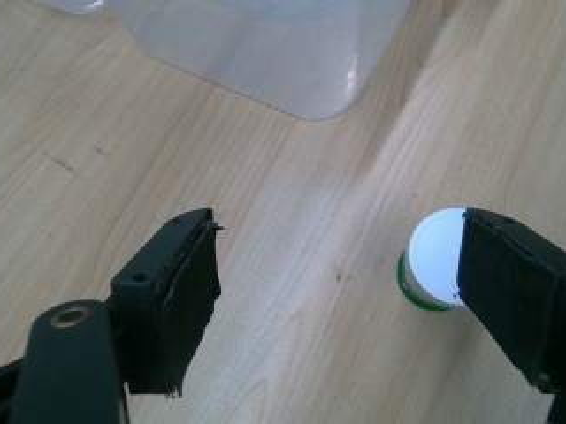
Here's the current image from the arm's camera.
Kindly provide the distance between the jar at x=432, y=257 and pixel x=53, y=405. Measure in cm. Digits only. 13.7
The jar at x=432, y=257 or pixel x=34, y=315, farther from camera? pixel x=34, y=315
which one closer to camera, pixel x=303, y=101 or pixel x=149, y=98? pixel x=303, y=101
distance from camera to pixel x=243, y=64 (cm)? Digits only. 22.0
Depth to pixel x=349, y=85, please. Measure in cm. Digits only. 22.7
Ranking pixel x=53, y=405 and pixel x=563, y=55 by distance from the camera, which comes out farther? pixel x=563, y=55
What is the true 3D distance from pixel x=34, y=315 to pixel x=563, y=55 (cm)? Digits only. 35.9
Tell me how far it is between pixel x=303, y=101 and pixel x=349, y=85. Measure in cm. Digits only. 2.9
